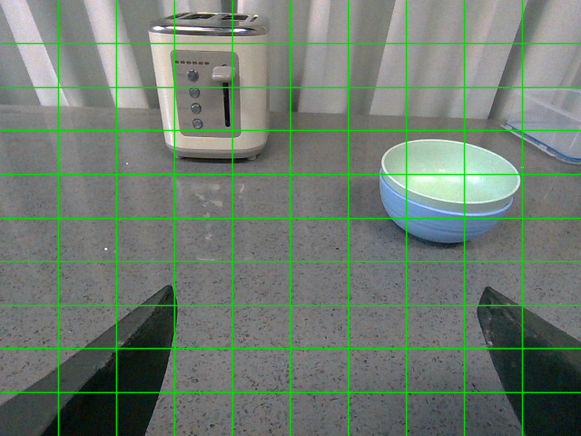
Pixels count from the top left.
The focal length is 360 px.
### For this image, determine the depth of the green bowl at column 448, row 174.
423 millimetres.

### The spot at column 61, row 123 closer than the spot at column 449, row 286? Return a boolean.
False

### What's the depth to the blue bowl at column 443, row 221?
329 millimetres.

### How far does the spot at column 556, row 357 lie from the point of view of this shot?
74 millimetres.

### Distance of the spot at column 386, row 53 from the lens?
695 millimetres.

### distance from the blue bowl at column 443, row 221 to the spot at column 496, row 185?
96 millimetres.

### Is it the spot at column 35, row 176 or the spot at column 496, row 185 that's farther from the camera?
The spot at column 35, row 176.

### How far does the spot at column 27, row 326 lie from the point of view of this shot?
268 millimetres.

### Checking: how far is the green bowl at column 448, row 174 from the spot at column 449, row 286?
158 millimetres.

